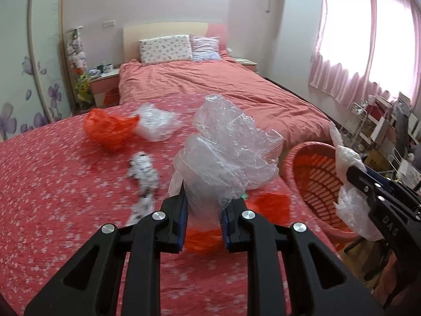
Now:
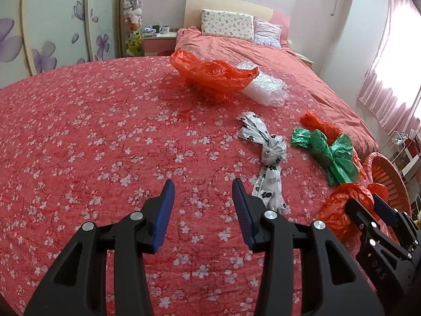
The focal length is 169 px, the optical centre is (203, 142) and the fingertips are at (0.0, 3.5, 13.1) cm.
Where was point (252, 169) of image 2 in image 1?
[134, 199]
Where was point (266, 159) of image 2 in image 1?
[140, 190]
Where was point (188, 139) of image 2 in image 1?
[94, 185]
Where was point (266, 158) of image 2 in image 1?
[140, 190]
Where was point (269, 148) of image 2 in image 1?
[142, 182]
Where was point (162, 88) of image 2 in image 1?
[83, 146]
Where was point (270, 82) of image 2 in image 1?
[161, 118]
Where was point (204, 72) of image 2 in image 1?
[99, 132]
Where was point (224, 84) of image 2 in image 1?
[113, 138]
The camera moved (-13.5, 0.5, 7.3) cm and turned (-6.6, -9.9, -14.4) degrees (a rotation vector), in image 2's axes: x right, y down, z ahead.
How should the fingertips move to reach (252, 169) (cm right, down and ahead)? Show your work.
Same point in image 1: (134, 199)
Lens distortion: too large to triangulate
Depth ≈ 18.4 cm
Right of the camera ≈ 5.5 cm
Down from the camera ≈ 3.0 cm
From the fingertips = (right, down, depth) − fingertips = (5.5, 3.0, 18.4) − (0.0, 3.5, 13.1) = (5.5, -0.5, 5.3) cm
Between the fingers? no
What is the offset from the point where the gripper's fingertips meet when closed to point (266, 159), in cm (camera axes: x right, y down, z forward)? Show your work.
Same point in image 1: (140, 190)
Lens distortion: too large to triangulate
Depth ≈ 18.0 cm
Right of the camera ≈ 7.1 cm
Down from the camera ≈ 1.9 cm
From the fingertips = (right, down, depth) − fingertips = (7.1, 1.9, 18.0) − (0.0, 3.5, 13.1) = (7.1, -1.6, 4.9) cm
Between the fingers? no
